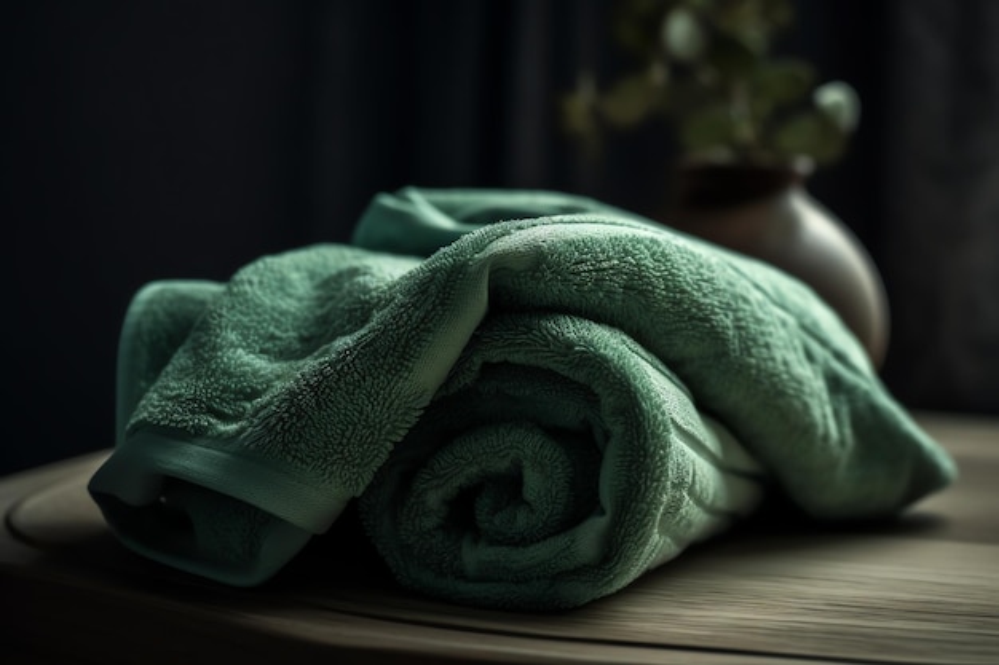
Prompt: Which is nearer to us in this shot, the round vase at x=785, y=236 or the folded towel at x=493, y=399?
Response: The folded towel

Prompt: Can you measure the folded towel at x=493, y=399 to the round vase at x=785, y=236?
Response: 43 centimeters

